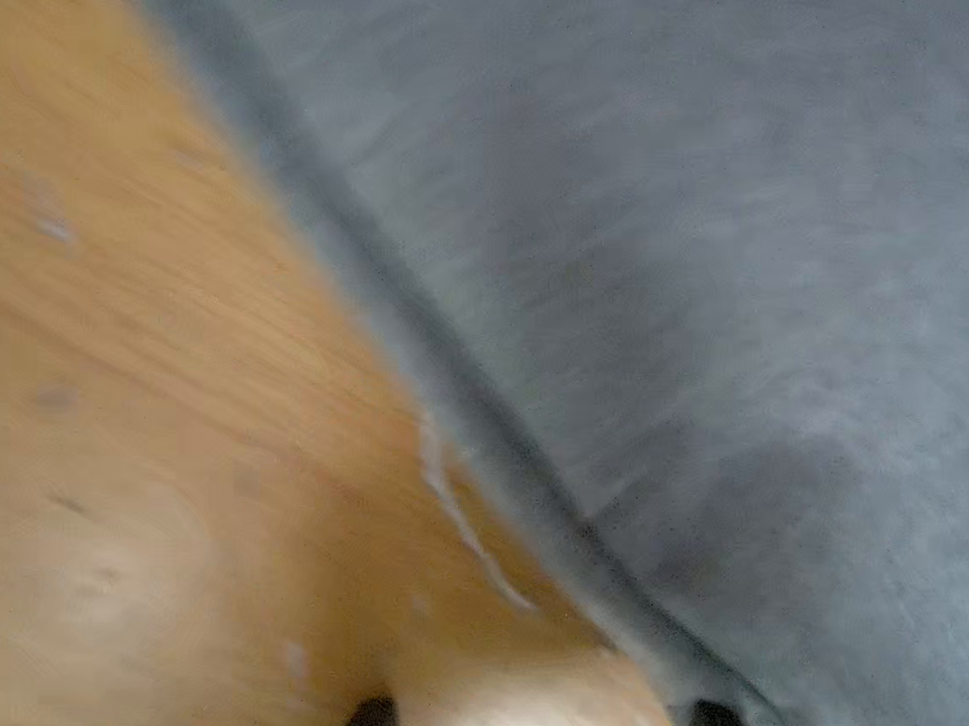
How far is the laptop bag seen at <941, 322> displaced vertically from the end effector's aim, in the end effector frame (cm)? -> Up by 5.6 centimeters
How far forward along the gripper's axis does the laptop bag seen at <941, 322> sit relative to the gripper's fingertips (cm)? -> ~2.2 centimeters
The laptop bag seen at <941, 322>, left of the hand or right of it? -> Right
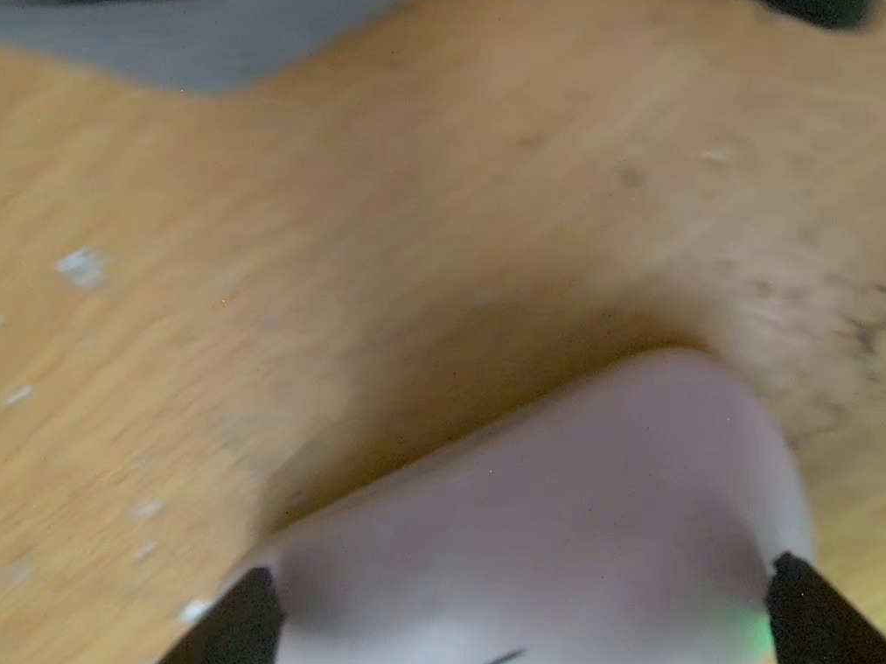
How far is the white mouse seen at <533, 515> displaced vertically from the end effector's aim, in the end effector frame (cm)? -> Up by 1.1 centimeters
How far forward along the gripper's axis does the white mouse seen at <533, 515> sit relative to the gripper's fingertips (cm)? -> ~0.6 centimeters
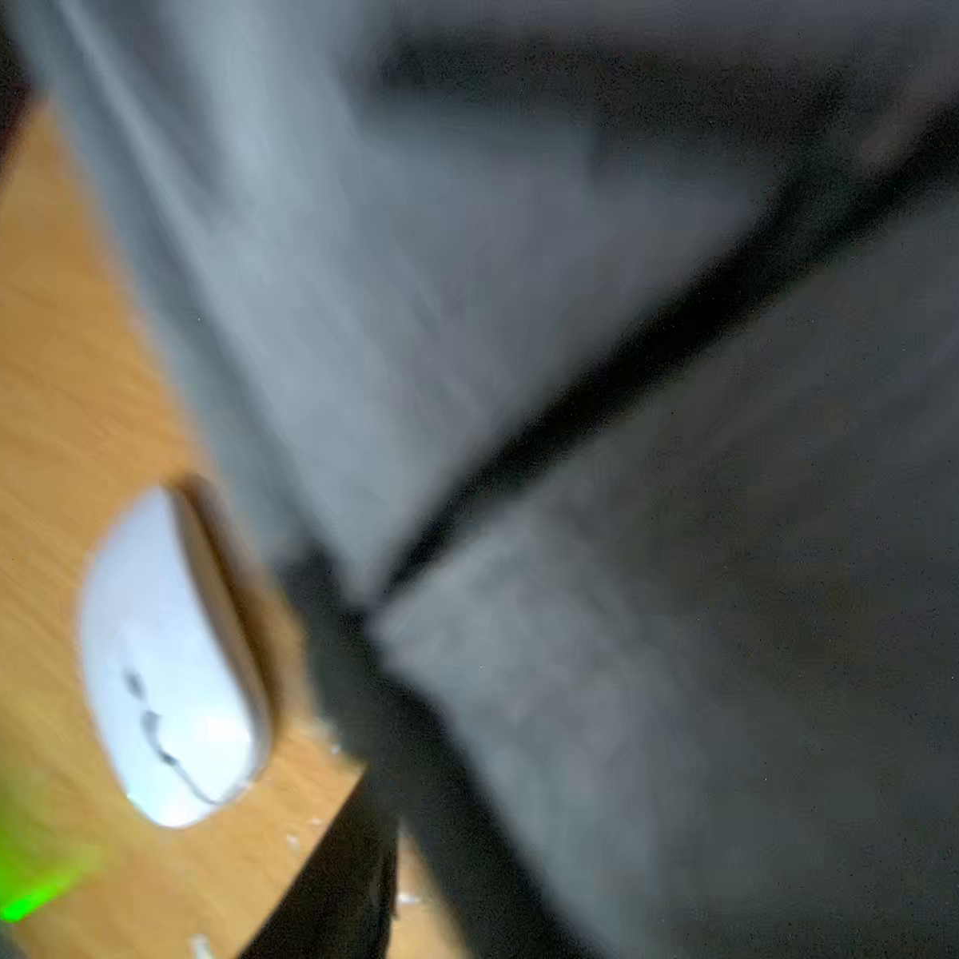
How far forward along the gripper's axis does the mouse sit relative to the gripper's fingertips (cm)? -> ~6.5 centimeters
